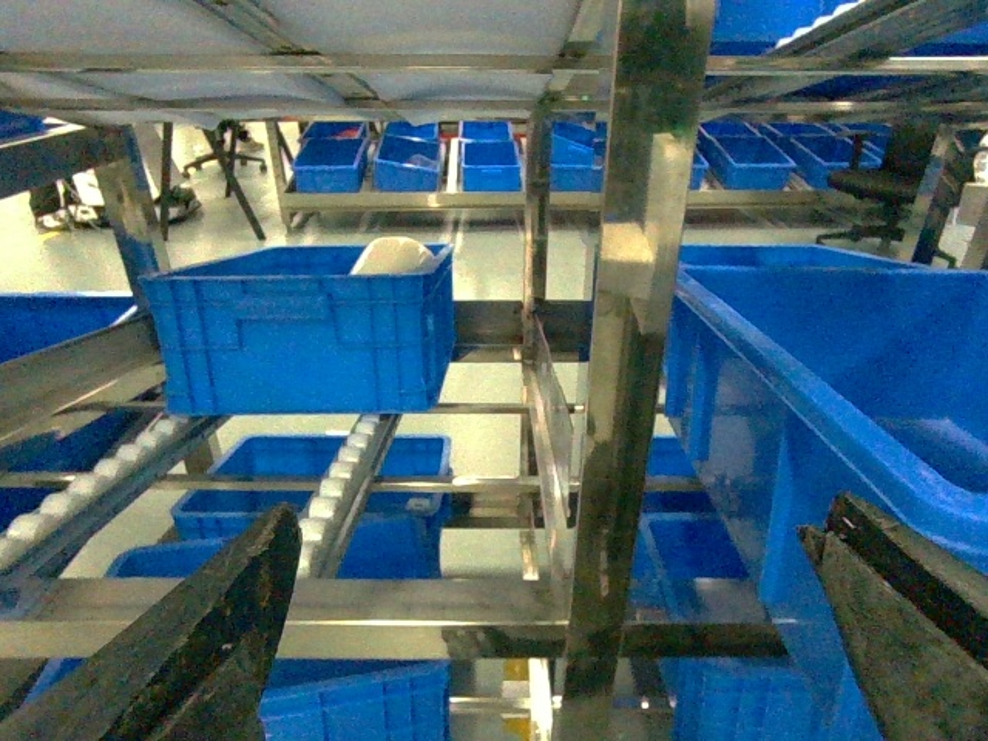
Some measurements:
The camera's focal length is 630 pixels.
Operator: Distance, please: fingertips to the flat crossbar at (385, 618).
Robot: Distance from the claw tips to the flat crossbar at (385, 618) is estimated at 35.9 centimetres.
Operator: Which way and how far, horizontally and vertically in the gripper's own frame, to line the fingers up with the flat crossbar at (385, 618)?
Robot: To center the flat crossbar at (385, 618) on the tool axis, the gripper moves 9.2 centimetres left and 27.9 centimetres down.
